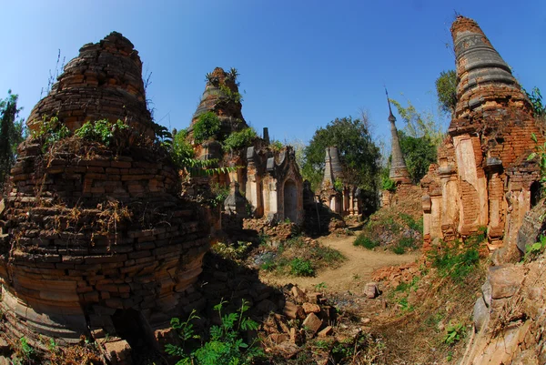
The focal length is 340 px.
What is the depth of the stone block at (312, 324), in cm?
503.1
